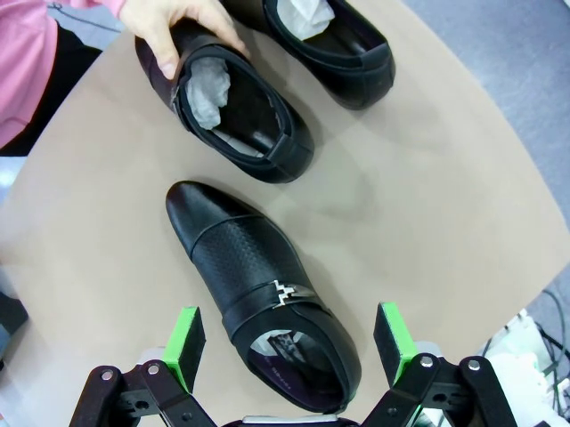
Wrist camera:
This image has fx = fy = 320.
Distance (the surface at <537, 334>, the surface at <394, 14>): 20.9 in
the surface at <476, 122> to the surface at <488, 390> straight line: 12.0 in
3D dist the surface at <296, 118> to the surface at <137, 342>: 13.5 in
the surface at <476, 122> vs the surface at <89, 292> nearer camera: the surface at <476, 122>
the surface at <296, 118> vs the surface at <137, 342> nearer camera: the surface at <296, 118>
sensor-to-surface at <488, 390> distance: 2.8 in
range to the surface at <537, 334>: 15.7 in
